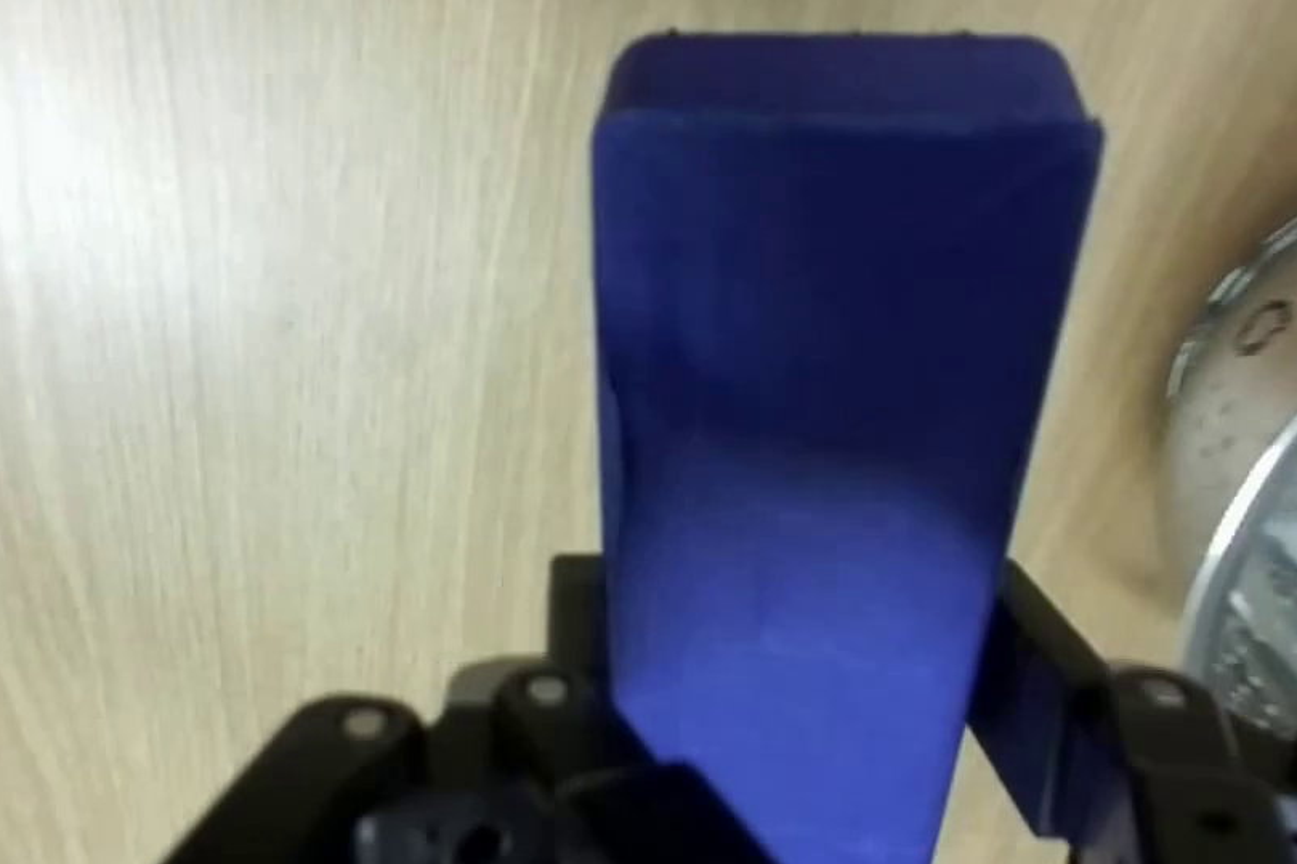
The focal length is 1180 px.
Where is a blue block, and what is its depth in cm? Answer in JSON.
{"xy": [850, 173], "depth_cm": 12.2}
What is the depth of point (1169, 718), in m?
0.12
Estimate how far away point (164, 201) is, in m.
0.32
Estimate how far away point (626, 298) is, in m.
0.13
